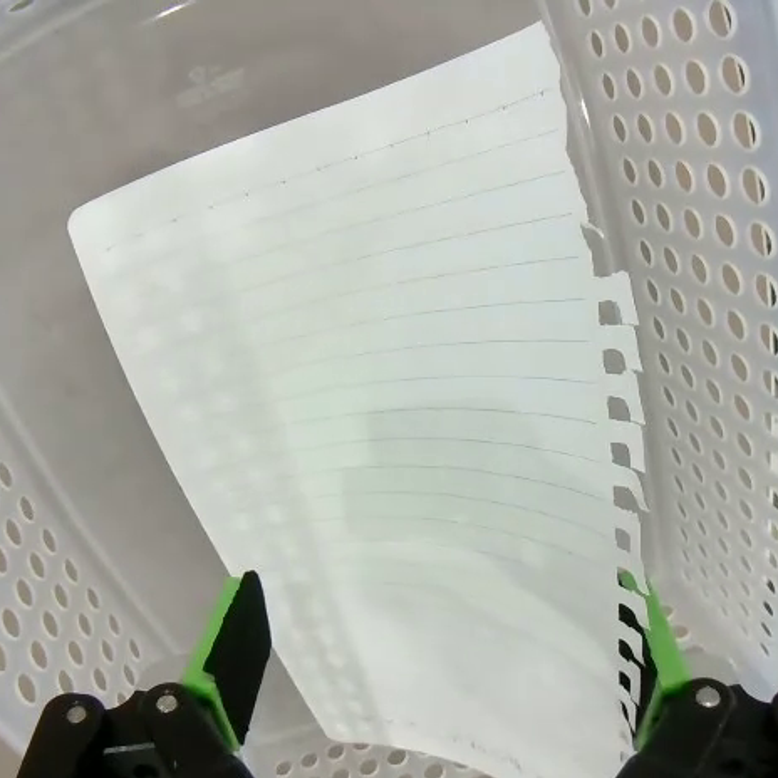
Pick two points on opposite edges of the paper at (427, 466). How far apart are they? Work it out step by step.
Actual span ~ 14.4 cm
Edges: (216, 547), (634, 387)
Span in pixels = sqrt((634 - 216)**2 + (547 - 387)**2) = 448 px
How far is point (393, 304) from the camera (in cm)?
15.5
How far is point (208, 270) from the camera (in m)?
0.14
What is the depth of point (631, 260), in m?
0.17
